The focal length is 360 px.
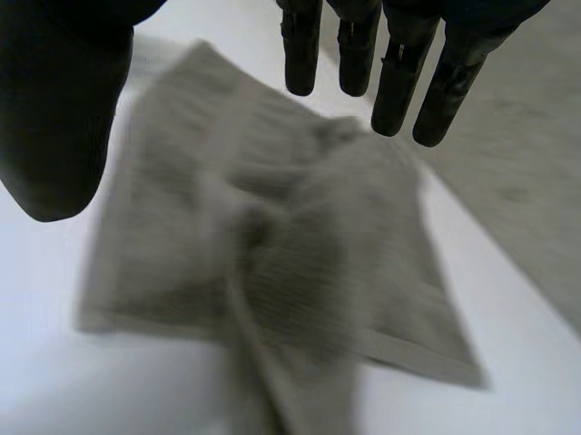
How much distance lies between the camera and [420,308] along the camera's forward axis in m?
0.39

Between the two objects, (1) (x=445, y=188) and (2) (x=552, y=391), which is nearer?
(2) (x=552, y=391)

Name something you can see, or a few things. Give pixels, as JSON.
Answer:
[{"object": "towel", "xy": [300, 246]}]

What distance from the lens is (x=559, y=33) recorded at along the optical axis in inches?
19.26

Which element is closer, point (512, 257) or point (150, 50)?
point (150, 50)

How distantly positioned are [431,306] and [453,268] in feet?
0.33

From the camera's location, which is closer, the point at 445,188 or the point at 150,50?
the point at 150,50

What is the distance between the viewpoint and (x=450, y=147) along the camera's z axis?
2.007ft

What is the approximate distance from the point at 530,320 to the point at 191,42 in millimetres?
593

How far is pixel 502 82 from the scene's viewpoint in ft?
1.78

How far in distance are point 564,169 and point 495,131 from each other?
11.0cm

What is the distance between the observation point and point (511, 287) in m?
0.52

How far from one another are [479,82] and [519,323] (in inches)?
14.51

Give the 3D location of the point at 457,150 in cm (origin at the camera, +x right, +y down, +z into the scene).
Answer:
(29.0, -10.8, 60.4)

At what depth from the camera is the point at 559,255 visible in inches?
20.69

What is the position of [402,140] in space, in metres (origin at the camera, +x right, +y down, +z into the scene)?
(0.211, -0.137, 0.655)

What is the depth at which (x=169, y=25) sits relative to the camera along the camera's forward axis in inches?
18.39

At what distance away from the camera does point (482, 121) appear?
57.2 cm
